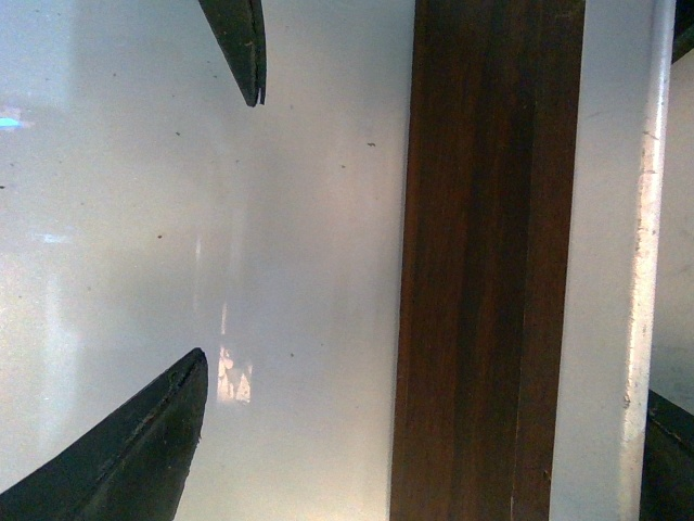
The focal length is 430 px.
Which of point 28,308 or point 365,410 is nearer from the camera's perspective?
point 28,308

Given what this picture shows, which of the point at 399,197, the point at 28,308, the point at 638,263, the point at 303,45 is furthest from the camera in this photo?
the point at 399,197

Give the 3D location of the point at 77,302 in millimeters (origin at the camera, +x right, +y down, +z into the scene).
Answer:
(-112, 15, 177)

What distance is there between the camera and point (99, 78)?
7.12 inches

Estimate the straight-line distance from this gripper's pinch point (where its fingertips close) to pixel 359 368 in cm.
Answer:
14.6

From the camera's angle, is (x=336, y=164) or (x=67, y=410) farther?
(x=336, y=164)

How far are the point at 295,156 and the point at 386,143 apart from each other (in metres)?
0.058

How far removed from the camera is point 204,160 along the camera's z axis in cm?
20.1

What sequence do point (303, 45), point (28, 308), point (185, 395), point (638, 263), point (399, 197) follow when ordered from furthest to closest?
point (399, 197) > point (303, 45) > point (28, 308) > point (185, 395) > point (638, 263)

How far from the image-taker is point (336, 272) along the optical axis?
0.760 ft

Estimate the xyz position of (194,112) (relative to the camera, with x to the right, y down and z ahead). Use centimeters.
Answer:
(-7.0, -7.1, 19.9)

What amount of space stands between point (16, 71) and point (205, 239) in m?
0.096

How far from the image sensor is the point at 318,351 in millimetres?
229

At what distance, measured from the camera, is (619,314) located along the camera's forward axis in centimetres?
6.9

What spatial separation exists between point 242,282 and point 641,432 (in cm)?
17.3

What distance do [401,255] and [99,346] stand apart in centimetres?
16.1

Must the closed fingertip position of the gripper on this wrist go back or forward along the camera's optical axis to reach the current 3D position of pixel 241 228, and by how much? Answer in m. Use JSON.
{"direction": "forward", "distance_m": 0.109}

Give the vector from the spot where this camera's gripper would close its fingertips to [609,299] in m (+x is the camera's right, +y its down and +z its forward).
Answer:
(0.035, -0.017, -0.030)

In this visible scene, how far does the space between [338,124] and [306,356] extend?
124 mm

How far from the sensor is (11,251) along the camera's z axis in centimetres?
16.7

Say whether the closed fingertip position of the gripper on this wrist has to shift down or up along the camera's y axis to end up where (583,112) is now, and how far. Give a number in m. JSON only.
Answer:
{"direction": "up", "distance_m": 0.049}

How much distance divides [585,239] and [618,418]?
0.030 metres

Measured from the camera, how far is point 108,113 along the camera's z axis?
18.3 cm

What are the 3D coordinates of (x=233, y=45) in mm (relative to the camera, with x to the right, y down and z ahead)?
(-28, -54, 106)

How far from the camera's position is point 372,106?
0.242 meters

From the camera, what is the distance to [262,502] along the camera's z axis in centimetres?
21.8

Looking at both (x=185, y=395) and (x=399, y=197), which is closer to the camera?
(x=185, y=395)
